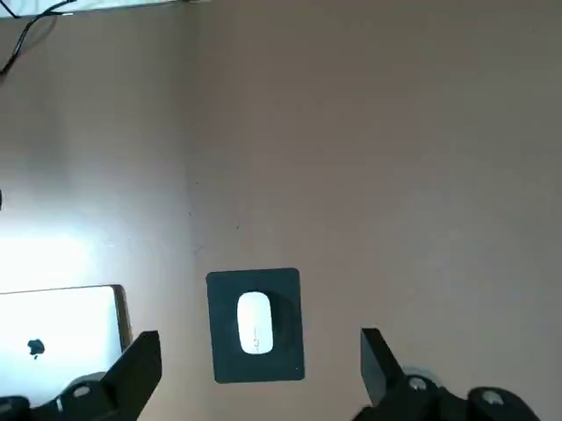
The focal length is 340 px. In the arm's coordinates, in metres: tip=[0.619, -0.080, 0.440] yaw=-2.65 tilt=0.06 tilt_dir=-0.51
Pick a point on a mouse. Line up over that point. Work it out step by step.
Mouse: at (255, 324)
Where the gripper would land: (285, 226)
Offset right in the image ≈ -0.050 m
Offset up in the image ≈ -0.166 m
Image right, in the arm's axes = (cos(yaw), sin(yaw)) = (cos(-2.65), sin(-2.65)) = (-0.882, -0.472)
Image up, in the arm's axes = (-sin(yaw), cos(yaw)) = (0.472, -0.882)
Move = offset right × image right + offset up × image up = -0.050 × (-0.882, -0.472) + (-0.166) × (0.472, -0.882) = (-0.034, 0.170) m
Goal = tip + move = (0.619, -0.080) + (-0.034, 0.170) = (0.585, 0.090) m
Length of the move = √((-0.034)² + 0.170²) = 0.173 m
Lined up before moving (within 0.02 m)? 0.173 ≥ 0.02, so no
